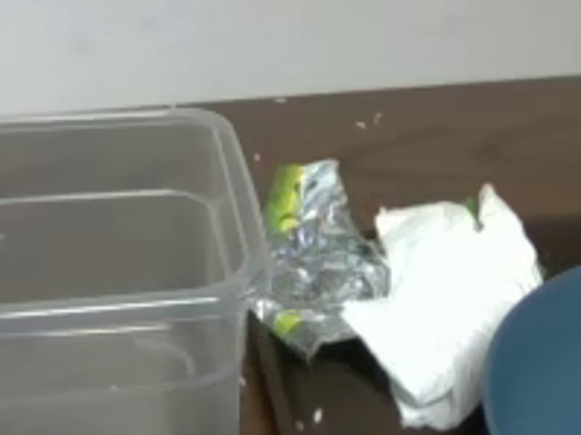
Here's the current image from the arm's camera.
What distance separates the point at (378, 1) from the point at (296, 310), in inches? 12.1 inches
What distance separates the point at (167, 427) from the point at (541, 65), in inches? 18.4 inches
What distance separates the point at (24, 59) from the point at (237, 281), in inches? 14.8 inches
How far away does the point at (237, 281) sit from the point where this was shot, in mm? 260 millimeters
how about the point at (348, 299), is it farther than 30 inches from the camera No
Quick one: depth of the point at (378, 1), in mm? 616 millimeters
